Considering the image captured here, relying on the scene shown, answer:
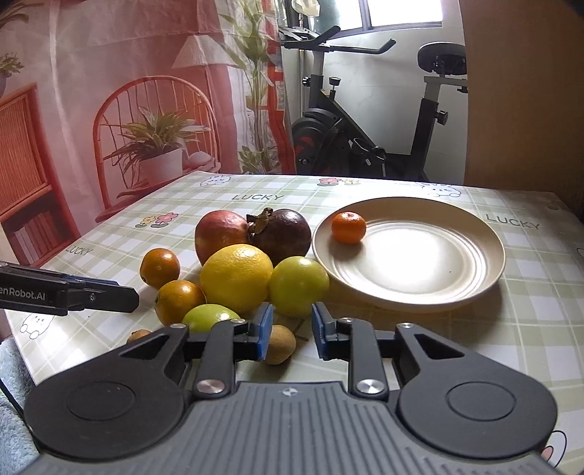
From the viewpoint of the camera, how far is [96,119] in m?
0.55

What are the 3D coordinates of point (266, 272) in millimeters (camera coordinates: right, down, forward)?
(-18, 25, 215)

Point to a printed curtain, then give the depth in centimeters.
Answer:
(128,91), 59.2 centimeters

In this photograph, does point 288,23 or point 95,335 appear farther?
point 288,23

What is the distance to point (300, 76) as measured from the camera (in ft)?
4.80

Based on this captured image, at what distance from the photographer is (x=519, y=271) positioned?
0.679ft

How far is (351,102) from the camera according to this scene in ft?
4.39

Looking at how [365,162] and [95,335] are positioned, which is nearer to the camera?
[95,335]

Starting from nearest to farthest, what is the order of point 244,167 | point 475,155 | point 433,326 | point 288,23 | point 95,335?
point 433,326, point 95,335, point 475,155, point 244,167, point 288,23

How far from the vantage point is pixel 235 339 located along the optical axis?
92mm

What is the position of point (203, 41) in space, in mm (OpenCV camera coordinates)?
(-288, -672, 704)

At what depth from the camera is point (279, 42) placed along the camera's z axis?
3.313 feet

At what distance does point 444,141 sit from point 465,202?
0.94 metres

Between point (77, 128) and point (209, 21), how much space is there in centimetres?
57.6

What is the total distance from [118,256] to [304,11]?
5.716ft

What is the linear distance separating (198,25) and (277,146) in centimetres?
67.0

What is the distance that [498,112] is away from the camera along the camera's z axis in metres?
0.40

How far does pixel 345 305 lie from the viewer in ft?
0.72

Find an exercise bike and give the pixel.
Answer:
(345, 117)
